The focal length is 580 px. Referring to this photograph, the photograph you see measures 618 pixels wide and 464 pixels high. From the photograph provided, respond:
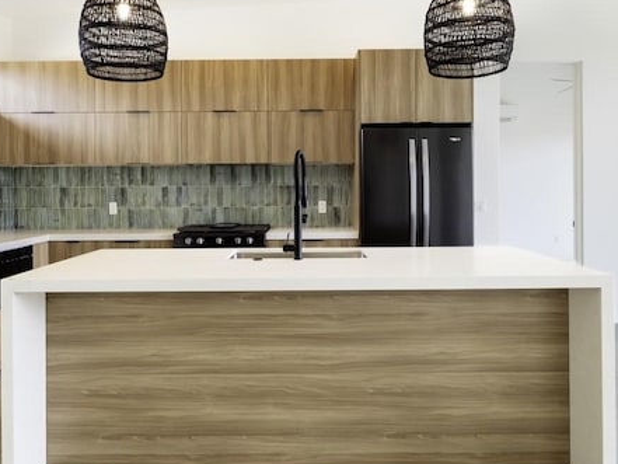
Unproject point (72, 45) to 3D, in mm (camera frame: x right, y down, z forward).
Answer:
(-2114, -1663, 5123)

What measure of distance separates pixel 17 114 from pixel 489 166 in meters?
4.03

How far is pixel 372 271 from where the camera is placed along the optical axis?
2.31 meters

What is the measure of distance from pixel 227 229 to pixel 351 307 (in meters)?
2.43

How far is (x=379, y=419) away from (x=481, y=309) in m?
0.64

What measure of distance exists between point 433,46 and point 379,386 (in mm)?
1635

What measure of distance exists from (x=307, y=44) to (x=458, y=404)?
3.63 meters

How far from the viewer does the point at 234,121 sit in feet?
15.9

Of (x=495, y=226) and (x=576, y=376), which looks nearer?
(x=576, y=376)

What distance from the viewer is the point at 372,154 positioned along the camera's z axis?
14.9 ft

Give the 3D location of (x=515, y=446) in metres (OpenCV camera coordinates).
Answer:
(0.87, 0.91, 2.50)

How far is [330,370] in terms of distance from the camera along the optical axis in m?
2.48

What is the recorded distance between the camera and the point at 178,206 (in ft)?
17.3

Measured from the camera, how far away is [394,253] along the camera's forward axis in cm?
300

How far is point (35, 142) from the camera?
4.82 metres

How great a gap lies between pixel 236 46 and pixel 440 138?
79.0 inches

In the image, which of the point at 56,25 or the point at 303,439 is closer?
the point at 303,439

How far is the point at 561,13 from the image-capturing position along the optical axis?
5.17 metres

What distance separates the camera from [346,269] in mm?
2355

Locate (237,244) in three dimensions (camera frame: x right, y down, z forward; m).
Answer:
(-0.56, 0.10, 4.58)
